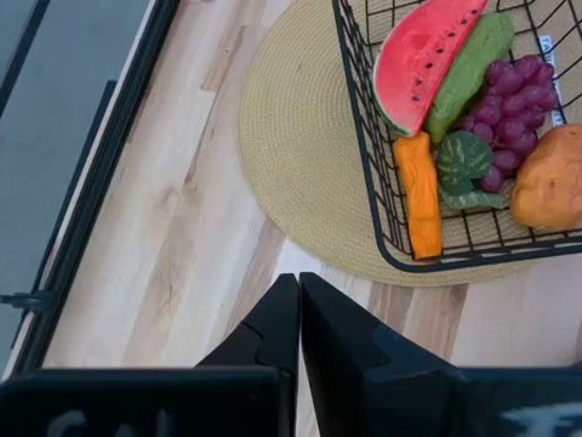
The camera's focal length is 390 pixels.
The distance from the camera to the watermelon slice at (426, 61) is 36.2 centimeters.
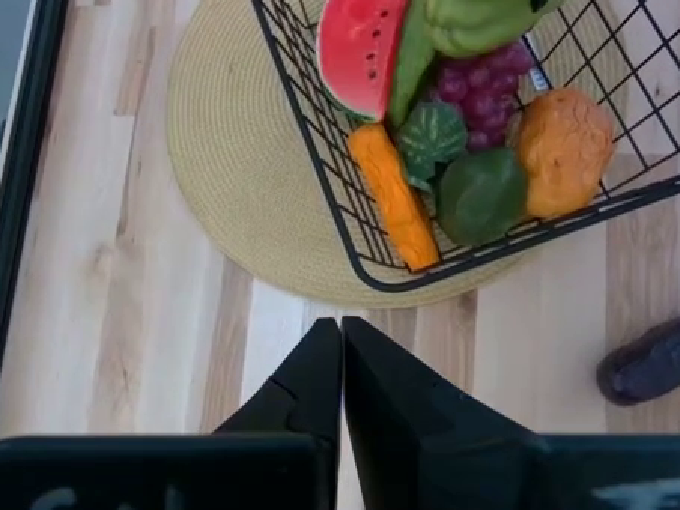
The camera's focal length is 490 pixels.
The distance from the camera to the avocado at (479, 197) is 33.3 centimeters.
